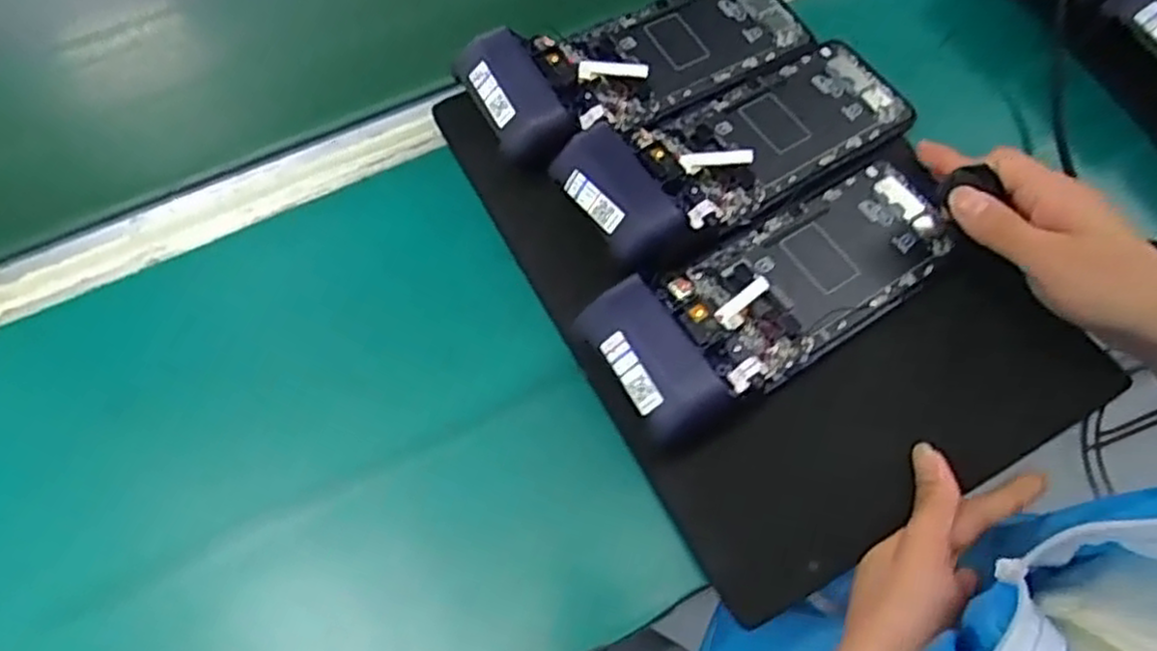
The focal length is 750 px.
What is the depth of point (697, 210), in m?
0.41
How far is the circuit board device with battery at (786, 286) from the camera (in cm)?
39.3
